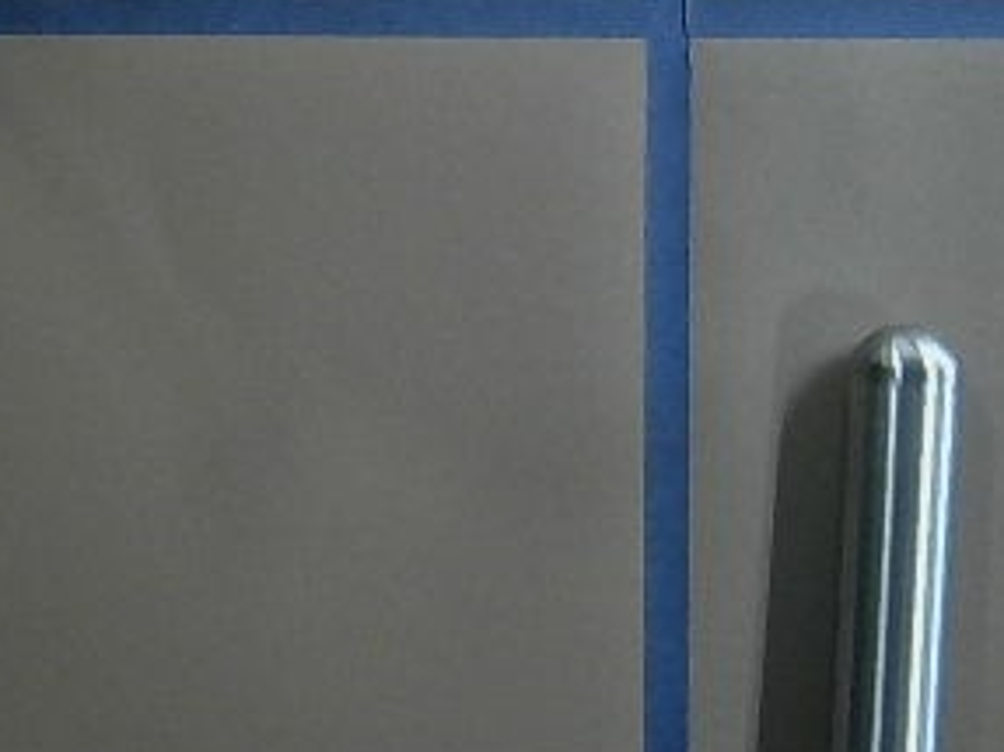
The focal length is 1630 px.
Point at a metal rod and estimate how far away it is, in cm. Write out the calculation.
Pixel: (907, 372)
Opposite edges: (847, 715), (935, 720)
Size in pixels = √((935 − 847)² + (720 − 715)²) = 88 px
Actual size ≈ 1.8 cm
Depth = focal length × actual size ÷ size in pixels = 1630 × 1.8 ÷ 88 = 33.3 cm
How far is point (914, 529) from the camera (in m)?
0.34
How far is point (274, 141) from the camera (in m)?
0.35
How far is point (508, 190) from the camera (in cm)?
35.5
